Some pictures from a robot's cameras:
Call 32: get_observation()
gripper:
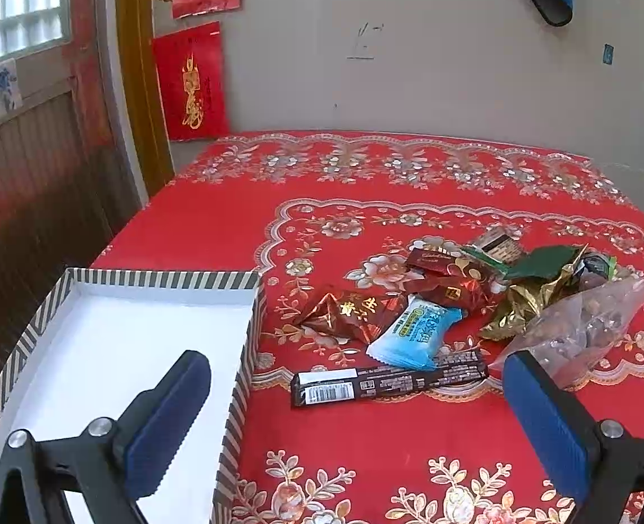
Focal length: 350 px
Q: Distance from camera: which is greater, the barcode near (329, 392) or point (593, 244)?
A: point (593, 244)
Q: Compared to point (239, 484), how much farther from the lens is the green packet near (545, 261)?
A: 10.0 cm
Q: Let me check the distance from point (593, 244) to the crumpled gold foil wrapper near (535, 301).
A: 19.5 cm
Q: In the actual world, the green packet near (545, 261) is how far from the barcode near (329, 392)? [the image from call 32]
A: 23.1 cm
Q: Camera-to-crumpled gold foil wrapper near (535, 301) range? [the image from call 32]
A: 26.5 cm
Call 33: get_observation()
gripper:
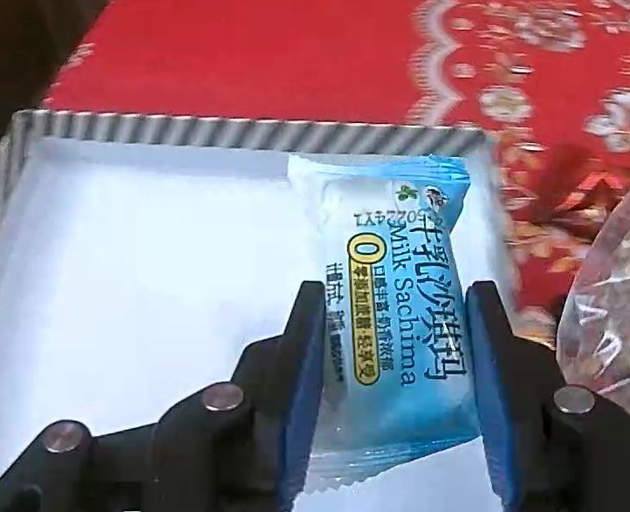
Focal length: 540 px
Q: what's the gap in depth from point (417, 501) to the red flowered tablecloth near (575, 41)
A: 10.9 cm
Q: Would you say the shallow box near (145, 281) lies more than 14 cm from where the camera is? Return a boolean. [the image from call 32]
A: true
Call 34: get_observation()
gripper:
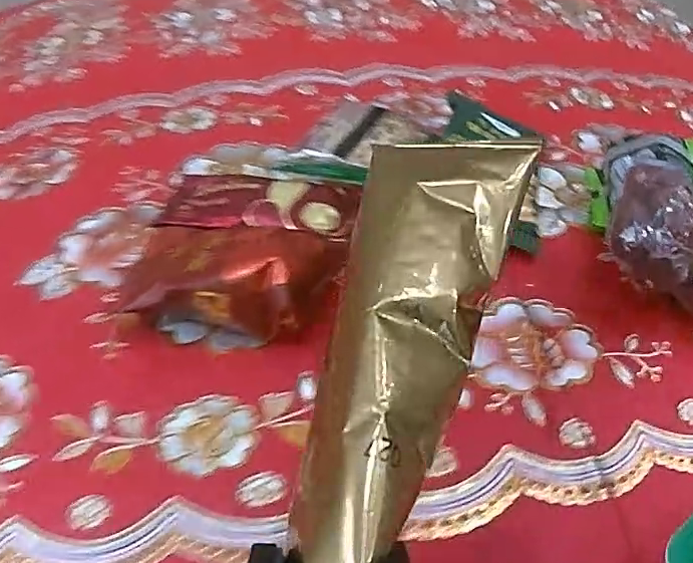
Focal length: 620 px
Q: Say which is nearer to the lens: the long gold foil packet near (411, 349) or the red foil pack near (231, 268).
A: the long gold foil packet
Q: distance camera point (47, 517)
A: 15.6 cm
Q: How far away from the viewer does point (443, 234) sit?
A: 13.8 cm
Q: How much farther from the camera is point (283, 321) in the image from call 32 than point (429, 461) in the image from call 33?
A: 10.0 cm
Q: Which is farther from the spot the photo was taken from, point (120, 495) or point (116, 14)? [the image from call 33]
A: point (116, 14)
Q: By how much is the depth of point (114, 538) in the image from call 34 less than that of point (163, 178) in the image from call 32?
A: 61.0 cm
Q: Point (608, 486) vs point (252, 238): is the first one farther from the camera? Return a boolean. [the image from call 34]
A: false
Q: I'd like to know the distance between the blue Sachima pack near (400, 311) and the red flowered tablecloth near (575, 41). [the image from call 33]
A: 27.2 cm
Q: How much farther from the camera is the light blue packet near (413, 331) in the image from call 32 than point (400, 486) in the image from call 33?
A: 5.6 cm
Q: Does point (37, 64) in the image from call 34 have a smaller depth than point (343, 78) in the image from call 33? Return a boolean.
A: false
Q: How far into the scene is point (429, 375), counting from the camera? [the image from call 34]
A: 11.8 cm
